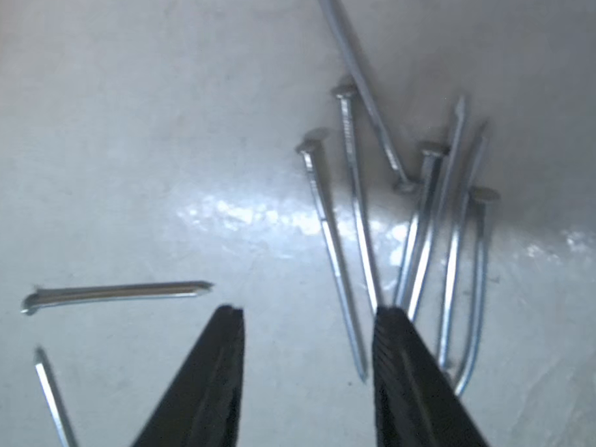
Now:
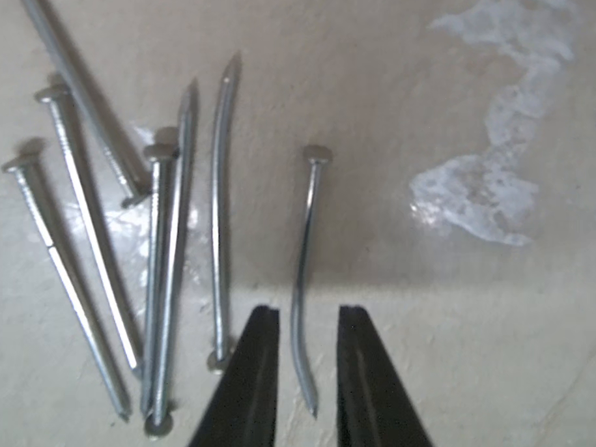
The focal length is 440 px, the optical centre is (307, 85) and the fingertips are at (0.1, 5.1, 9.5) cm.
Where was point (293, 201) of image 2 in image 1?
[545, 203]
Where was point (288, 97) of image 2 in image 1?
[551, 106]
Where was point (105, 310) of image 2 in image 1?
[357, 280]
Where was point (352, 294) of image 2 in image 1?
out of view
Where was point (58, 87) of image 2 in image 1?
[345, 87]
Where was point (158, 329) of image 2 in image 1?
[403, 304]
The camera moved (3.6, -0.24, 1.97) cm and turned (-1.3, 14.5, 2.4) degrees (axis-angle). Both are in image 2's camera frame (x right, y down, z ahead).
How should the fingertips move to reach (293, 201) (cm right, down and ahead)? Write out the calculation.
Match in image 1: (545, 203)
Lens distortion: small
With the camera's turn undone = (545, 203) rotated by (1.3, -14.5, -2.4) degrees = (419, 175)
Disparity in x = 419 - 293 = 126 px
Pixels from centre = 419 - 307 = 112 px
Depth = (focal length * move right - pixels from centre * move ahead) / disparity = (440 * 3.6 - 112 * 1.97) / 126 = (1584 - 220.64) / 126 = 1363.36 / 126 = 10.8 cm
Right of the camera: about -0.3 cm
Down from the camera: about 2.6 cm
Offset = (right, down, depth) - fingertips = (-0.3, 2.6, 10.8) - (0.1, 5.1, 9.5) = (-0.4, -2.5, 1.3) cm
If I closed now, would that point be between the fingertips? no
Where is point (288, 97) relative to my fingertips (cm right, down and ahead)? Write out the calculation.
Match in image 1: (551, 106)
Lens distortion: small
With the camera's turn undone = (551, 106) rotated by (1.3, -14.5, -2.4) degrees = (421, 87)
Disparity in x = 421 - 288 = 133 px
Pixels from centre = 421 - 307 = 114 px
Depth = (focal length * move right - pixels from centre * move ahead) / disparity = (440 * 3.6 - 114 * 1.97) / 133 = (1584 - 224.58) / 133 = 1359.42 / 133 = 10.2 cm
Right of the camera = (x - centre x) * depth / focal length = (288 - 307) * 10.2 / 440 = -0.4 cm
Down from the camera = (y - centre y) * depth / focal length = (97 - 85) * 10.2 / 440 = 0.3 cm
Offset = (right, down, depth) - fingertips = (-0.4, 0.3, 10.2) - (0.1, 5.1, 9.5) = (-0.5, -4.8, 0.7) cm
If I closed now, would that point be between the fingertips? no
